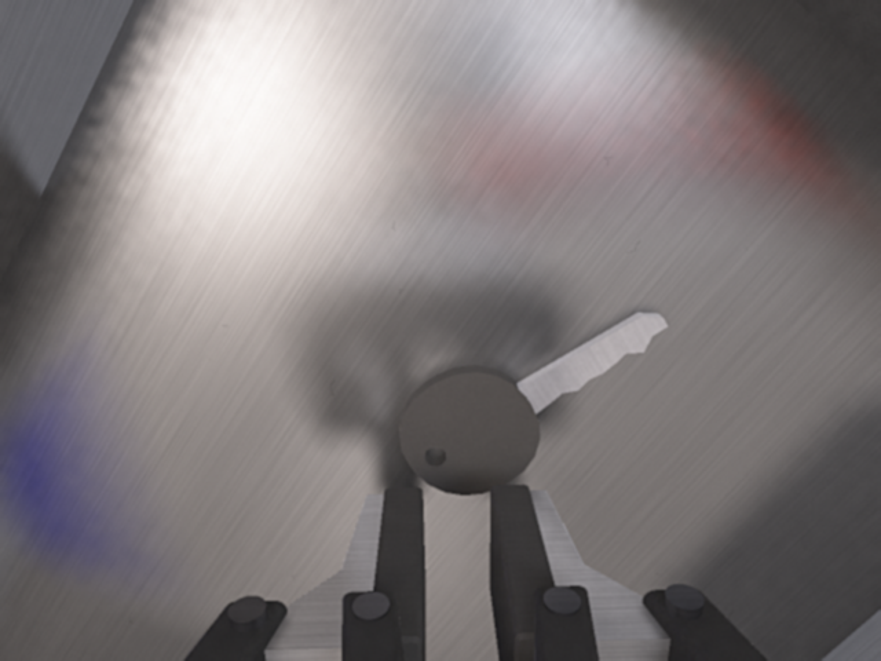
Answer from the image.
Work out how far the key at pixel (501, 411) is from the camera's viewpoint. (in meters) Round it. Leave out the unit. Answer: 0.11
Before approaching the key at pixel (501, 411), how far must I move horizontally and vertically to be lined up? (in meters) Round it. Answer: 0.01 to the right; 0.02 up
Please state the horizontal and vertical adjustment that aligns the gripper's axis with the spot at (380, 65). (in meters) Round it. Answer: 0.01 to the left; 0.08 up
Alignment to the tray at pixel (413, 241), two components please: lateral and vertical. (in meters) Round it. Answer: 0.01 to the left; 0.05 up
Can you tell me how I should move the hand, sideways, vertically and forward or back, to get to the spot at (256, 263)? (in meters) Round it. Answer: 0.03 to the left; 0.05 up; 0.01 forward
